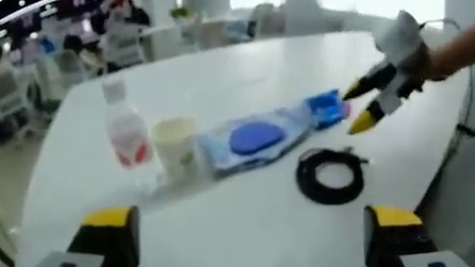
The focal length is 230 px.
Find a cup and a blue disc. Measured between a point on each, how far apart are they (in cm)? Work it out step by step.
Cup: pixel (174, 133), depth ≈ 31.6 cm
Blue disc: pixel (252, 136), depth ≈ 41.7 cm
Offset in the image plane ≈ 11.7 cm
Depth offset = 41.7 - 31.6 = 10.1 cm
Straight-line distance = √(offset in the image plane² + depth offset²) = √(11.7² + 10.1²) = 15.5 cm
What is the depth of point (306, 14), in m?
1.737
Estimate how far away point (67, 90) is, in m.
2.014
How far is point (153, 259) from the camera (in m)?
0.211
